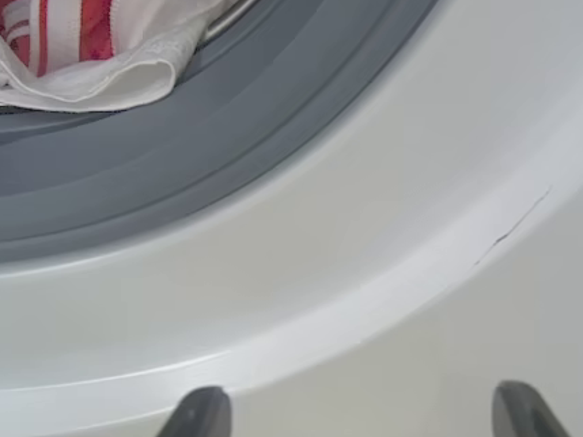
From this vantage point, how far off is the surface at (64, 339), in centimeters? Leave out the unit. 26.8
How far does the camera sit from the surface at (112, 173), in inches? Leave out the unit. 8.8
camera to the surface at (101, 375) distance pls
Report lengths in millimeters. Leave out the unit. 281
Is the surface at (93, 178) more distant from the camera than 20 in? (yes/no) No.
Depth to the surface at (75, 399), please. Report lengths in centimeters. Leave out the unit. 28.0
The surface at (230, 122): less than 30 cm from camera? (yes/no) Yes.
